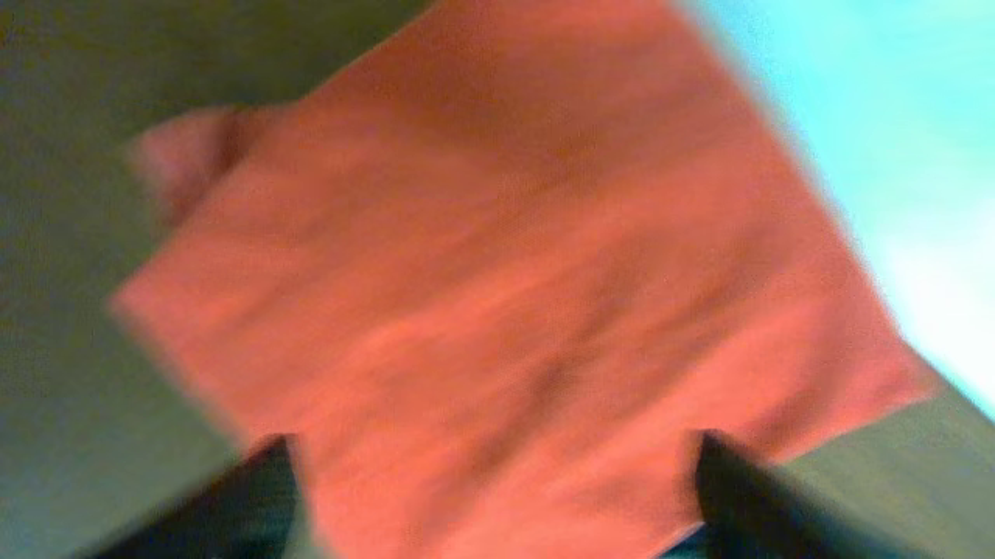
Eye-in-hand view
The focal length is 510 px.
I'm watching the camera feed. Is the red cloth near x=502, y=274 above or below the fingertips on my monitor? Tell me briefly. The red cloth near x=502, y=274 appears above the fingertips in the frame.
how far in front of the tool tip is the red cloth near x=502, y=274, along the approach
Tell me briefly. About 0.084 m.
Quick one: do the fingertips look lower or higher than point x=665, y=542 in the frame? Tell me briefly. The fingertips are higher in the frame.
